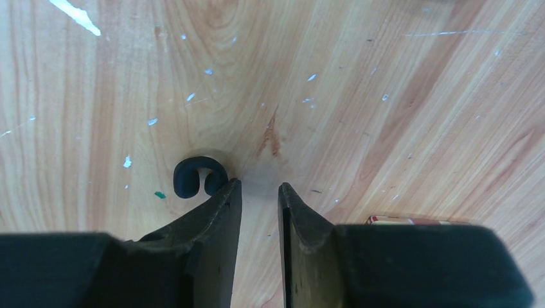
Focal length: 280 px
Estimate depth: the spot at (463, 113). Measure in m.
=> 0.150 metres or so.
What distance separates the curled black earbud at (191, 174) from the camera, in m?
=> Its depth is about 0.138 metres.
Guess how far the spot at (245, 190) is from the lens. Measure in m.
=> Estimated at 0.155 metres.
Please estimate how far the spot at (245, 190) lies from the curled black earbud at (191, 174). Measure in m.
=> roughly 0.033 metres
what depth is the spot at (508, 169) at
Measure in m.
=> The spot at (508, 169) sits about 0.182 metres away.
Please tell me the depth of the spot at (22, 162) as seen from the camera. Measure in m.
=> Close to 0.125 metres.
